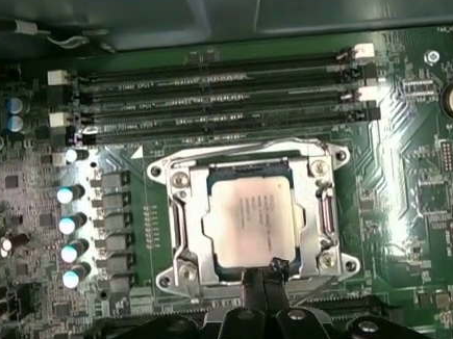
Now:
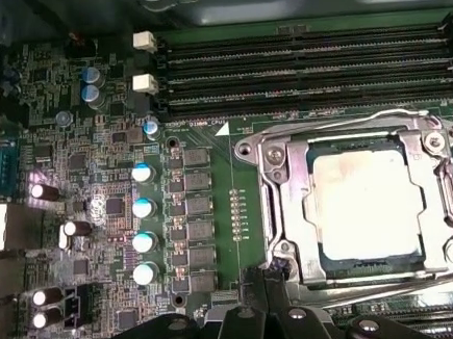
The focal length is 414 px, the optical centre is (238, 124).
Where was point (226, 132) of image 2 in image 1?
[140, 155]
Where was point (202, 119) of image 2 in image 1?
[119, 143]
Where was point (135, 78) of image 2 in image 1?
[51, 116]
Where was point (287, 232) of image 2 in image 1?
[189, 244]
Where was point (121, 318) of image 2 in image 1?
[57, 309]
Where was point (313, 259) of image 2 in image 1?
[209, 266]
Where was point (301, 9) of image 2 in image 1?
[208, 37]
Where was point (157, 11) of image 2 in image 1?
[70, 48]
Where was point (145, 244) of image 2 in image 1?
[70, 256]
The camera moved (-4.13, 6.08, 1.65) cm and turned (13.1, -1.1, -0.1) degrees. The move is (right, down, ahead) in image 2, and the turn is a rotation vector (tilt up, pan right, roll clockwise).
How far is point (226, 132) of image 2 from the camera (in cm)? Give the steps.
Match in image 1: (140, 155)
Lens distortion: small
Corrected for the turn = (140, 155) rotated by (-13.1, 1.1, 0.1) degrees = (144, 253)
Parallax in y = 253 − 132 = 121 px
Pixels from centre = 253 − 124 = 129 px
Depth = (focal length × move down − pixels from centre × move ahead) / parallax = (414 × 6.08 − 129 × 1.65) / 121 = (2517.12 − 212.85) / 121 = 2304.27 / 121 = 19.0 cm
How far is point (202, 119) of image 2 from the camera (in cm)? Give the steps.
Match in image 1: (119, 143)
Lens distortion: small
Corrected for the turn = (119, 143) rotated by (-13.1, 1.1, 0.1) degrees = (123, 240)
Parallax in y = 240 − 119 = 121 px
Pixels from centre = 240 − 124 = 116 px
Depth = (focal length × move down − pixels from centre × move ahead) / parallax = (414 × 6.08 − 116 × 1.65) / 121 = (2517.12 − 191.4) / 121 = 2325.72 / 121 = 19.2 cm
